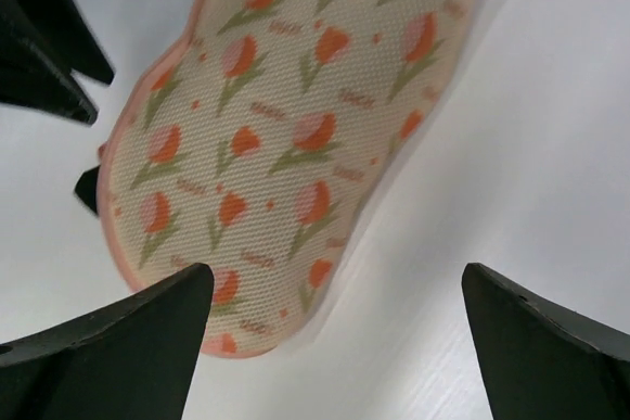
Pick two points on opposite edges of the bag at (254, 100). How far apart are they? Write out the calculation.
True size ≈ 16.4 cm
Opposite edges: (169, 50), (381, 174)
Size in pixels = √((381 - 169)² + (174 - 50)²) = 246 px
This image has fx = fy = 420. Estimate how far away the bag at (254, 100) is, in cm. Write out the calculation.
Depth = focal length × true size / size in pixels = 420 × 16.4 / 246 = 28.0 cm
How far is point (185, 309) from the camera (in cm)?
12.2
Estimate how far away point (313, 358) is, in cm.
30.6
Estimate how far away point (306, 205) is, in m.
0.263
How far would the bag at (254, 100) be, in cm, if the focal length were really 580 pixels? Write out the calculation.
Depth = focal length × true size / size in pixels = 580 × 16.4 / 246 = 38.7 cm
